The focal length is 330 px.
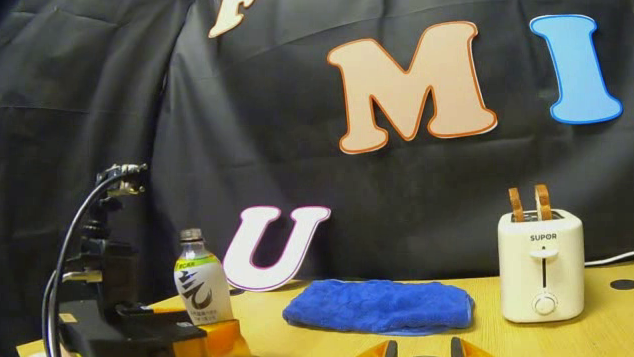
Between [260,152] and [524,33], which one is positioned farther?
[260,152]

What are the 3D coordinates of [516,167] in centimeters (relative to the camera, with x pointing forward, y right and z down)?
(59.1, 42.8, -3.5)

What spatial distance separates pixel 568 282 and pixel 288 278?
642 millimetres

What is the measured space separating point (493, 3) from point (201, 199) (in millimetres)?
1135

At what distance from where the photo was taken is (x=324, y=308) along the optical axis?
526 millimetres

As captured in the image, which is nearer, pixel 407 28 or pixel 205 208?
pixel 407 28

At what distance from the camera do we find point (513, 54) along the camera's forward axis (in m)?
0.583

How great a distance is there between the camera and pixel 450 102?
0.668 meters

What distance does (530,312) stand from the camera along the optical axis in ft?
1.091

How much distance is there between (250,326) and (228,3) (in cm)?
132.4

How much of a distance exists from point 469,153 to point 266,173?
58.7 cm

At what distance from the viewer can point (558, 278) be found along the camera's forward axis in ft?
1.026

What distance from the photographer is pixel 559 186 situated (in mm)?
527

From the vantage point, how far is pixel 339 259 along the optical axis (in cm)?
85.9

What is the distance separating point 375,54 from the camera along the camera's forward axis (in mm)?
766

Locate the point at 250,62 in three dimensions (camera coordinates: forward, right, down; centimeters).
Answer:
(101.3, -25.5, -44.0)

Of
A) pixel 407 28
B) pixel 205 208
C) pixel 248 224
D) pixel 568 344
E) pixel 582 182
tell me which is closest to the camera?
pixel 568 344

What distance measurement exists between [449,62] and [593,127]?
0.379 metres

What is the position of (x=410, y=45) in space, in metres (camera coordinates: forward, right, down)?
(0.725, 0.210, -0.391)

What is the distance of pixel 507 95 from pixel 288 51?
655 millimetres

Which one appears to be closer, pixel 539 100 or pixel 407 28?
pixel 539 100

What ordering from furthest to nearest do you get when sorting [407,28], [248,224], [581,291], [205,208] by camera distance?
[205,208] > [248,224] > [407,28] > [581,291]

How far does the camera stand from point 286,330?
509 mm
